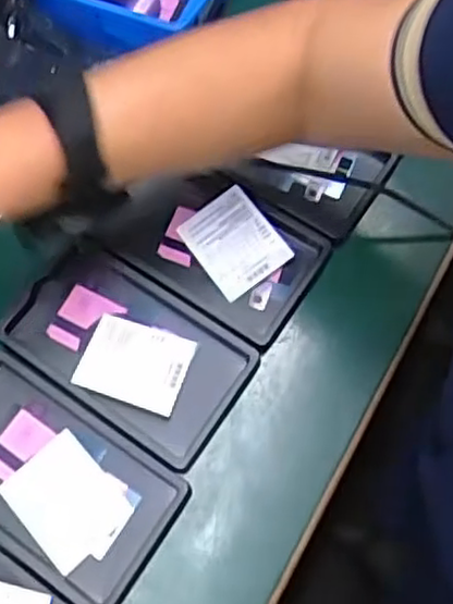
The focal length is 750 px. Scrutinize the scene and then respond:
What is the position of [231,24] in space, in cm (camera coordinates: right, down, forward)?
(0.3, -15.4, 40.6)

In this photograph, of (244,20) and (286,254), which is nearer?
(244,20)

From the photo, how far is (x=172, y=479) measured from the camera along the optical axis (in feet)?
1.559

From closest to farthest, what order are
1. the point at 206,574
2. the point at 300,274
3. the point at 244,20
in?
1. the point at 244,20
2. the point at 206,574
3. the point at 300,274

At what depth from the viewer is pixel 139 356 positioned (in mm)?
505

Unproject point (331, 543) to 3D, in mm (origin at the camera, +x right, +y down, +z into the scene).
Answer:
(75, 173, 564)

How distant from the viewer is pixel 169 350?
50.7cm

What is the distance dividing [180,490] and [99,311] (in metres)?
0.131

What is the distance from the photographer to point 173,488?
0.473 m

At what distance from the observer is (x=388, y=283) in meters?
0.542

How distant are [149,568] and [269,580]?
0.234 ft

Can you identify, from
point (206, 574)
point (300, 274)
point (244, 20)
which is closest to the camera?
point (244, 20)

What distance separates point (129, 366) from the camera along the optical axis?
0.502m

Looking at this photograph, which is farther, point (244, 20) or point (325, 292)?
point (325, 292)

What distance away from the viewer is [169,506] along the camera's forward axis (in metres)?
0.469

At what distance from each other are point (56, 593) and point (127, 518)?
5.8 centimetres

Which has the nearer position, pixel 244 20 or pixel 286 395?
pixel 244 20

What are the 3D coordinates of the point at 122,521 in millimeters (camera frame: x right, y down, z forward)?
(-64, 134, 470)

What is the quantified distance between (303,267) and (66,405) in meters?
0.186

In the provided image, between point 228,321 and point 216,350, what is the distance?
0.072 feet

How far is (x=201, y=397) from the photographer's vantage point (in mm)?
496

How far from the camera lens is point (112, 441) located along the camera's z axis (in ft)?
1.591

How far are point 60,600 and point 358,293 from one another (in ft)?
0.911
